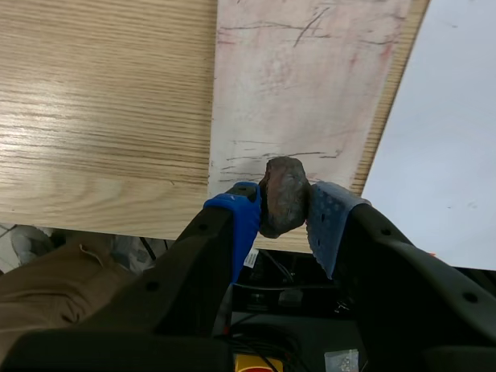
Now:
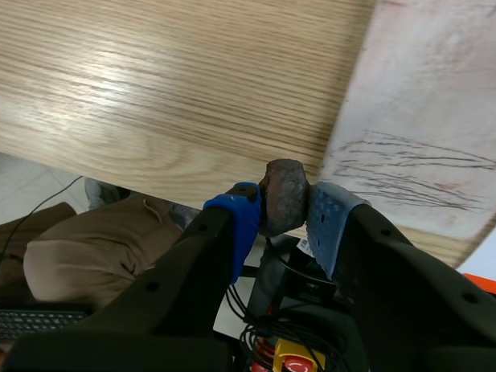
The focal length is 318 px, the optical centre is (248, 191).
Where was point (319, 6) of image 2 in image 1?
[177, 48]
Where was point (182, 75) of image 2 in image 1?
[74, 115]
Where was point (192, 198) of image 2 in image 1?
[106, 223]
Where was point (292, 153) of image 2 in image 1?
[185, 168]
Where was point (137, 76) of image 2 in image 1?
[31, 120]
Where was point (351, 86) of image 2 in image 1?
[213, 107]
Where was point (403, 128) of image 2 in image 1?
[261, 135]
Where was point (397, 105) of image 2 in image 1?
[252, 117]
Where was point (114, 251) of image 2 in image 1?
[52, 304]
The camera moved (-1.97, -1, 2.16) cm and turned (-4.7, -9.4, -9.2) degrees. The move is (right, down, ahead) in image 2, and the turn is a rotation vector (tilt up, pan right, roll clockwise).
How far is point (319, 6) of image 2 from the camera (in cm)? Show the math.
Same point in image 1: (177, 48)
Lens distortion: small
Corrected for the turn = (177, 48) rotated by (4.7, 9.4, 9.2) degrees = (255, 13)
Disparity in x = 255 - 319 = -64 px
Pixels from centre = 255 - 248 = 7 px
Depth = (focal length · move right - pixels from centre · move ahead) / disparity = (318 · (-1.97) - 7 · 2.16) / (-64) = (-626.46 - 15.12) / (-64) = -641.58 / (-64) = 10.0 cm
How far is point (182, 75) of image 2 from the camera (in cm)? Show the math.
Same point in image 1: (74, 115)
Lens distortion: small
Corrected for the turn = (74, 115) rotated by (4.7, 9.4, 9.2) degrees = (148, 71)
Disparity in x = 148 - 182 = -34 px
Pixels from centre = 148 - 248 = -100 px
Depth = (focal length · move right - pixels from centre · move ahead) / disparity = (318 · (-1.97) - (-100) · 2.16) / (-34) = (-626.46 - (-216)) / (-34) = -410.46 / (-34) = 12.1 cm
